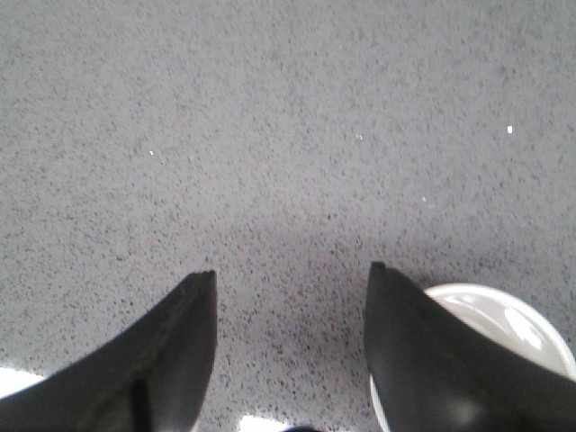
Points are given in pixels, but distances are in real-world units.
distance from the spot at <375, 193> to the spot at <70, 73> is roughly 32.8 centimetres
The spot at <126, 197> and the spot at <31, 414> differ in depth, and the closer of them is the spot at <31, 414>.
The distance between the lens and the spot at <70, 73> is 44.7 centimetres.
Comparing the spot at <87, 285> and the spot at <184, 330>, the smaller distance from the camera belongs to the spot at <184, 330>.
